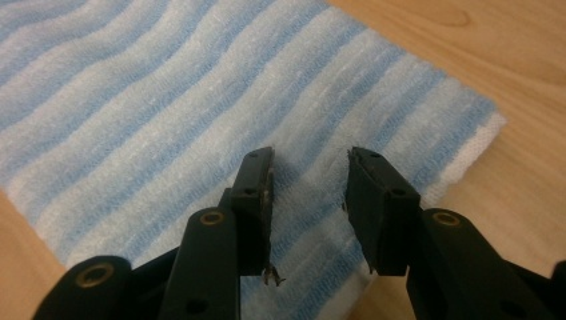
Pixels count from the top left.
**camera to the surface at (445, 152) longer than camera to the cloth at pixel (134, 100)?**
No.

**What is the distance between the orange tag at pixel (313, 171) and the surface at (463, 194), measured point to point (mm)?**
Not in this picture.

